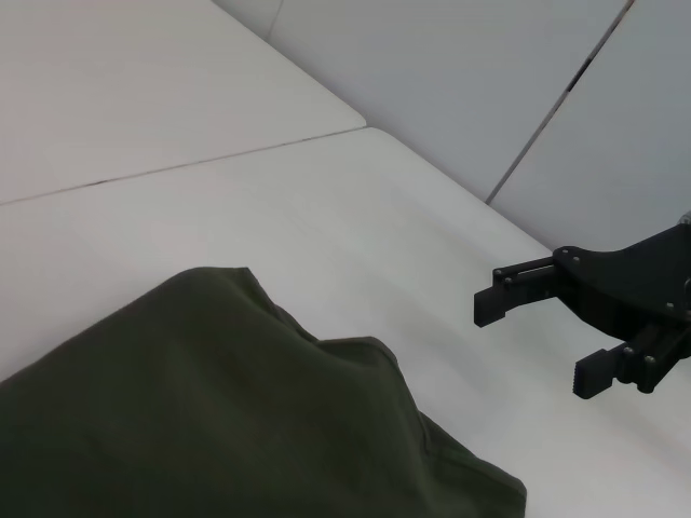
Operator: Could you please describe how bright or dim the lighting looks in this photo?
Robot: The lighting is soft and rather dim, with the pale surfaces looking greyish.
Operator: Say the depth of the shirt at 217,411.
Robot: The camera is 35.4 cm from the shirt at 217,411.
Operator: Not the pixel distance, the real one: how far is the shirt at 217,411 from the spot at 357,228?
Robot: It's about 28.5 cm.
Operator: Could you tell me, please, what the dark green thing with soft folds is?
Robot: It is a piece of dark green fabric, possibly a garment.
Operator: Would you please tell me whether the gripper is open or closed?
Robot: It is open.
